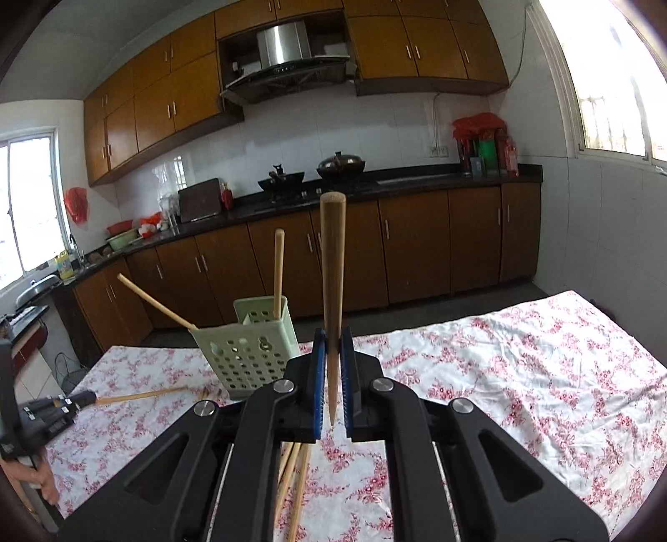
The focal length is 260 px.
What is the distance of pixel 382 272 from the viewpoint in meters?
1.51

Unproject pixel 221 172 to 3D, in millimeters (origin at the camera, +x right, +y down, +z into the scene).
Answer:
(-898, -790, 1834)

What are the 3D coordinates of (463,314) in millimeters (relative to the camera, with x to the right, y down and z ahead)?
(789, 268, 1404)

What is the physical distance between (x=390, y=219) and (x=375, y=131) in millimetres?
812

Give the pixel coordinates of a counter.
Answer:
[417,179]

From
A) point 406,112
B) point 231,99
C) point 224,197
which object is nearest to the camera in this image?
point 231,99

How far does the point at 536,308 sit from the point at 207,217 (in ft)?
6.88

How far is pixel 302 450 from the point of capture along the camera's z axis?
255 millimetres

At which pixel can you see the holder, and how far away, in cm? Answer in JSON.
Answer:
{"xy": [246, 346], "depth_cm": 29.9}

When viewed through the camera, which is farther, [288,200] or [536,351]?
[288,200]

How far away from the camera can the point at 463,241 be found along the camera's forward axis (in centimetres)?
140.5

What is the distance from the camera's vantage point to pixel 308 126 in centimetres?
169.8

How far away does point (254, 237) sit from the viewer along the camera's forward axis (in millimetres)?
1439

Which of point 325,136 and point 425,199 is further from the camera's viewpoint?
point 325,136

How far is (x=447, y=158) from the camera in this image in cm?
172.8

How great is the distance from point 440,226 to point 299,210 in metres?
0.81

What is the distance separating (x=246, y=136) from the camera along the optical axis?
5.673 ft

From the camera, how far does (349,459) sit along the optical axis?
0.774 ft

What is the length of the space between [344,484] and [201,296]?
167.1 centimetres
